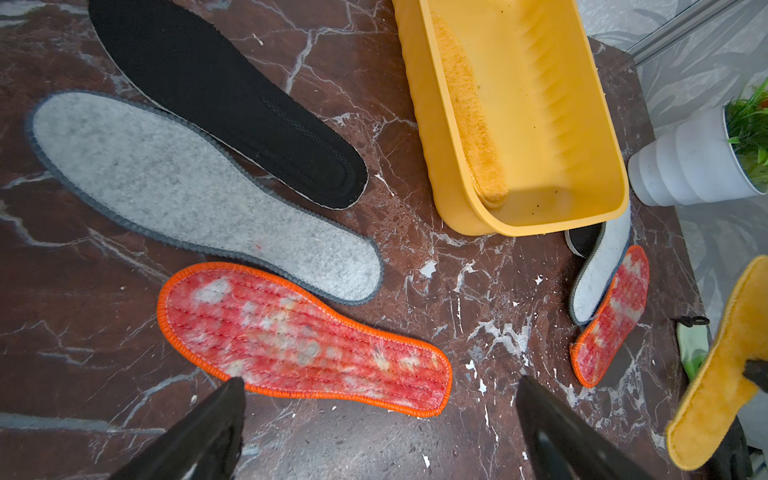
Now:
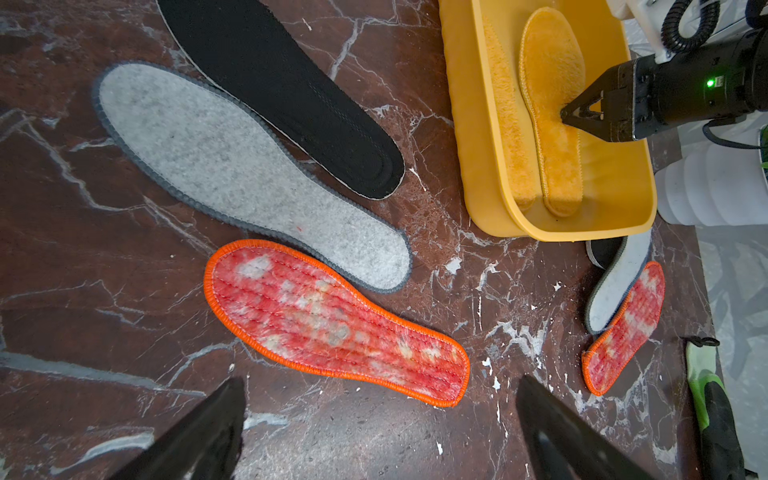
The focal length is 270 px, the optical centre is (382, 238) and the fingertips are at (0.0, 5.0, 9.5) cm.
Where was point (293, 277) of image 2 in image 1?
[255, 298]
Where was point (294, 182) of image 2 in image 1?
[251, 199]
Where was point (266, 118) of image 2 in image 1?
[217, 136]
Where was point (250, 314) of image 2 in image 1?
[210, 340]
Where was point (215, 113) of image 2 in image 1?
[162, 136]
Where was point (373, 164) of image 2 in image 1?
[335, 173]
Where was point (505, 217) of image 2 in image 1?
[472, 216]
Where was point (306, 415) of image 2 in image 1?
[279, 441]
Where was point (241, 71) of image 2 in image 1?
[188, 91]
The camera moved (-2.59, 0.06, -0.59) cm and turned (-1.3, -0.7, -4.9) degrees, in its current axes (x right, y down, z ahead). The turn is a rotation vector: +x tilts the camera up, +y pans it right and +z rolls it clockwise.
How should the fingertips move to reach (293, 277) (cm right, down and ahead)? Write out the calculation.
Same point in image 1: (255, 298)
Lens distortion: small
Corrected for the turn = (255, 298) rotated by (1.3, 0.7, 4.9) degrees = (255, 280)
Shift in x = 255 − 293 = -38 px
Pixels from centre = 255 − 382 = -127 px
Depth = (focal length × move right − pixels from centre × move ahead) ÷ shift = (270 × (-2.59) − (-127) × (-0.59)) ÷ (-38) = (-699.3 − 74.93) ÷ (-38) = -774.23 ÷ (-38) = 20.4 cm
Right of the camera ≈ -6.8 cm
Down from the camera ≈ 2.8 cm
Offset = (right, down, depth) − fingertips = (-6.8, 2.8, 20.4) − (0.0, 5.0, 9.5) = (-6.8, -2.2, 10.9) cm
Between the fingers? no
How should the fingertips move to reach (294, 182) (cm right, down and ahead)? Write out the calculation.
Same point in image 1: (251, 199)
Lens distortion: small
Corrected for the turn = (251, 199) rotated by (1.3, 0.7, 4.9) degrees = (259, 182)
Shift in x = 259 − 294 = -35 px
Pixels from centre = 259 − 382 = -123 px
Depth = (focal length × move right − pixels from centre × move ahead) ÷ shift = (270 × (-2.59) − (-123) × (-0.59)) ÷ (-35) = (-699.3 − 72.57) ÷ (-35) = -771.87 ÷ (-35) = 22.1 cm
Right of the camera ≈ -7.2 cm
Down from the camera ≈ -4.3 cm
Offset = (right, down, depth) − fingertips = (-7.2, -4.3, 22.1) − (0.0, 5.0, 9.5) = (-7.2, -9.3, 12.6) cm
Between the fingers? no
